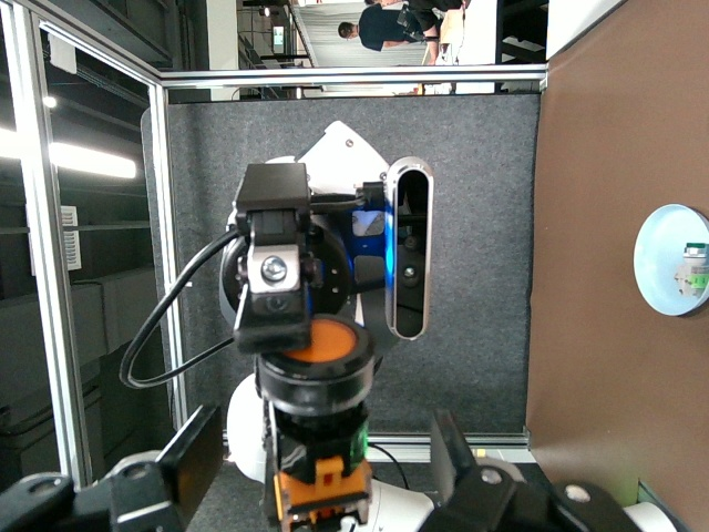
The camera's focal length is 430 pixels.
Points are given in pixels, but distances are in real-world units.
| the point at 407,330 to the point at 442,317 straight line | 124cm. |
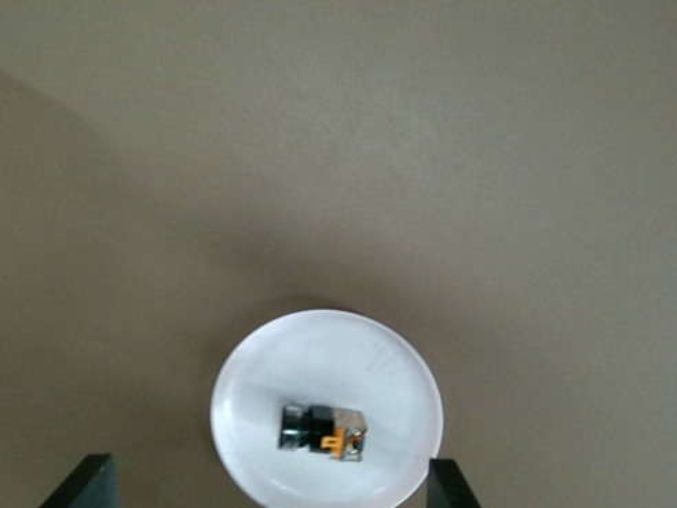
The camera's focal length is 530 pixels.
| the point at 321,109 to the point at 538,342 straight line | 25cm. |
